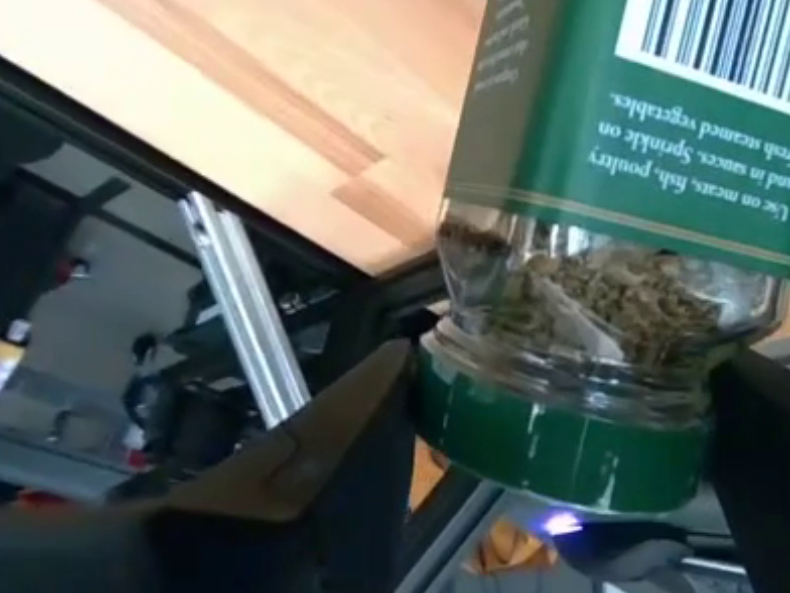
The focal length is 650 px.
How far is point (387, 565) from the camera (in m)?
0.087
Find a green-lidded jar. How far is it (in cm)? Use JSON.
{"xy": [678, 9], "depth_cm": 7.4}
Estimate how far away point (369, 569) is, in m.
0.078
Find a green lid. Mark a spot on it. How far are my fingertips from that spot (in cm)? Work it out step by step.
Where the fingertips would meet: at (551, 372), depth: about 10.9 cm
Green lid: at (609, 466), depth: about 8.0 cm
Ahead = object depth - fingertip depth = 8.0 - 10.9 = -2.9 cm
Right of the fingertips: about 0.4 cm
Down from the fingertips: about 0.7 cm
Distance = sqrt(ahead^2 + right^2 + down^2) = sqrt((-2.9)^2 + 0.4^2 + 0.7^2) = 3.0 cm
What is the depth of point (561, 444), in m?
0.079
